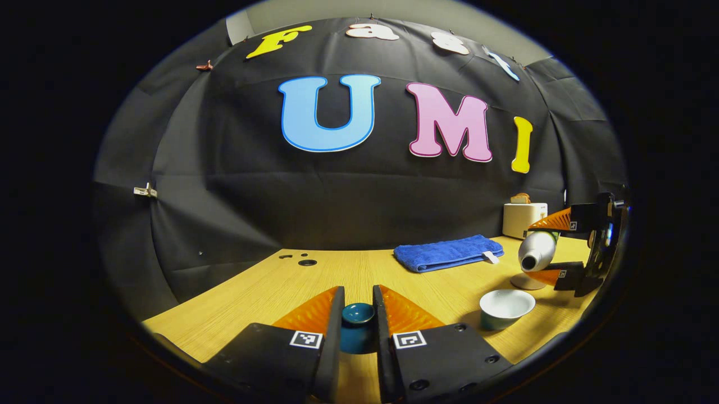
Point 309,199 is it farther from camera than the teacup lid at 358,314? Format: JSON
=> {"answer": true}
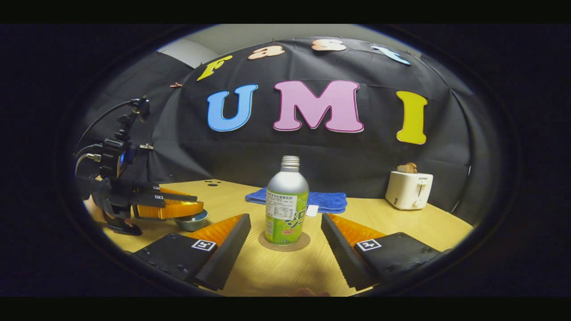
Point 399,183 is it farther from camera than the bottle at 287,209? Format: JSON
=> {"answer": true}
